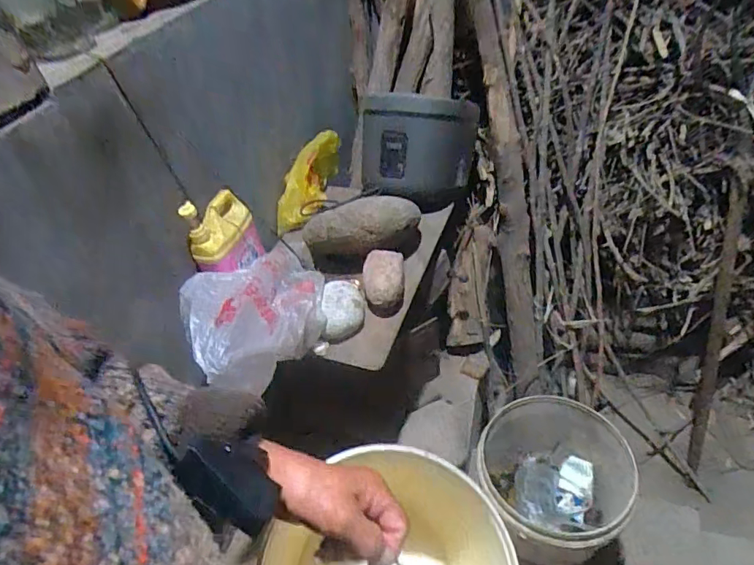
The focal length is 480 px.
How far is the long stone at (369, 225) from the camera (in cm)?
100.9
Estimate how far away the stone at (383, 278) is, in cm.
95.5
